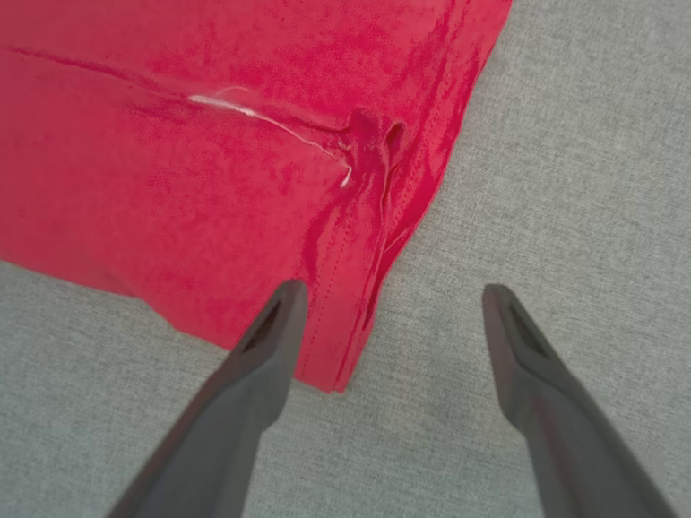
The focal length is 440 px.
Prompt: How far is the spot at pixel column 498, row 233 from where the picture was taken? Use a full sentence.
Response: The spot at pixel column 498, row 233 lies at roughly 17.2 cm from the camera.

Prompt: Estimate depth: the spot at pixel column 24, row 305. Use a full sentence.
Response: The spot at pixel column 24, row 305 sits 19.2 cm from the camera.

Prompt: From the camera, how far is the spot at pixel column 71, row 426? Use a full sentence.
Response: The range from the camera to the spot at pixel column 71, row 426 is 19.1 cm.

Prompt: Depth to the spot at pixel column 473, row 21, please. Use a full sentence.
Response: The spot at pixel column 473, row 21 has a depth from the camera of 17.4 cm.

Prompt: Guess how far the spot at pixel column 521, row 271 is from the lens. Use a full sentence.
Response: The distance between the lens and the spot at pixel column 521, row 271 is 17.1 cm.

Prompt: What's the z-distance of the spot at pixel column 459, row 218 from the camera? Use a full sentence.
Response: The photo places the spot at pixel column 459, row 218 at a depth of 17.4 cm.

